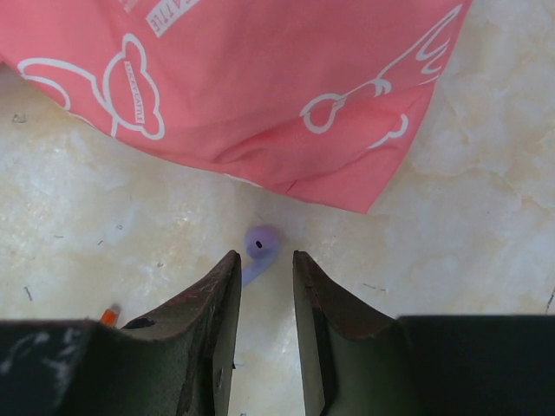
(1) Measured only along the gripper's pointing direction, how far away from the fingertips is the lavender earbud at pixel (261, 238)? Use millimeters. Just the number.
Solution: 12
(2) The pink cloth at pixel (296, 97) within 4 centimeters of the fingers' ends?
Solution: no
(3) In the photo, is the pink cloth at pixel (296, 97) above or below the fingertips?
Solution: above
